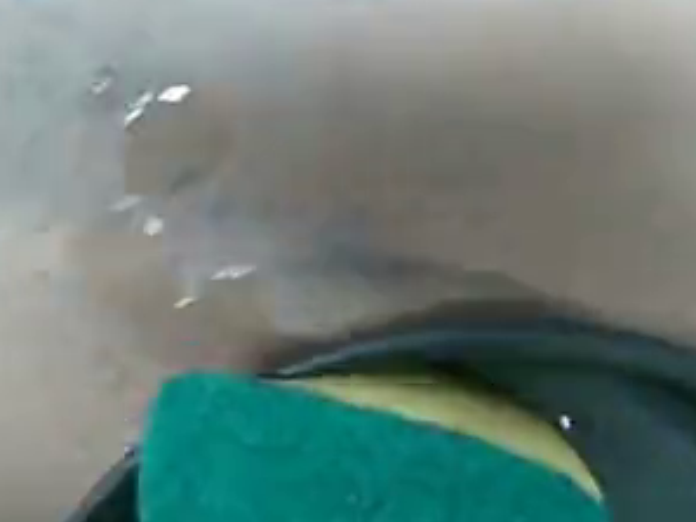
From where this photo was taken, how far away is point column 271, row 137, in cm? Number only. 14.9
Checking: how far is point column 640, row 27 from my camera right now, in cm? Number only. 14.1
Camera-to-point column 454, row 95 range, in cm? Number only. 14.5
How far away from the viewer does point column 106, row 233 sit, in cm? Number only. 15.5
